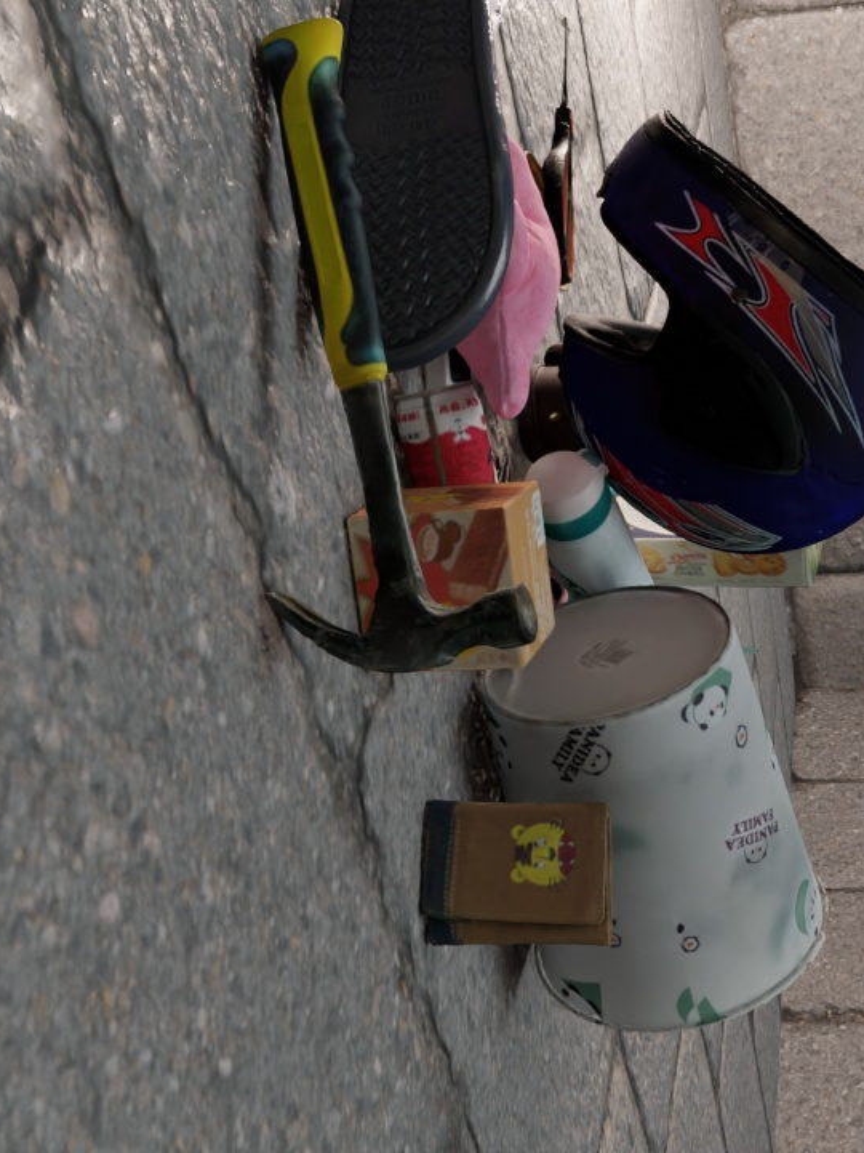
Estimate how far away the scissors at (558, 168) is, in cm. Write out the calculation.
Opposite edges: (564, 18), (568, 284)
Actual size across the line of sight: about 20.2 cm
Size in the image = sqrt((568 - 564)^2 + (284 - 18)^2) = 266 px
Focal length: about 1470 px
Distance from the camera = focal length * actual size / size in the image = 1470 * 20.2 / 266 = 111.6 cm
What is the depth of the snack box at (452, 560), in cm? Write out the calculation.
Opposite edges: (351, 575), (550, 575)
Actual size across the line of sight: about 11.4 cm
Size in the image = 550 - 351 = 199 px
Distance from the camera = focal length * actual size / size in the image = 1470 * 11.4 / 199 = 84.2 cm
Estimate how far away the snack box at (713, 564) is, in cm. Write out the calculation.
Opposite edges: (620, 511), (820, 559)
Actual size across the line of sight: about 17.7 cm
Size in the image = sqrt((820 - 620)^2 + (559 - 511)^2) = 206 px
Distance from the camera = focal length * actual size / size in the image = 1470 * 17.7 / 206 = 126.3 cm
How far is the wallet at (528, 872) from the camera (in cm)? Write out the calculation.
Opposite edges: (419, 878), (612, 877)
Actual size across the line of sight: about 11.9 cm
Size in the image = sqrt((612 - 419)^2 + (878 - 877)^2) = 193 px
Distance from the camera = focal length * actual size / size in the image = 1470 * 11.9 / 193 = 90.6 cm
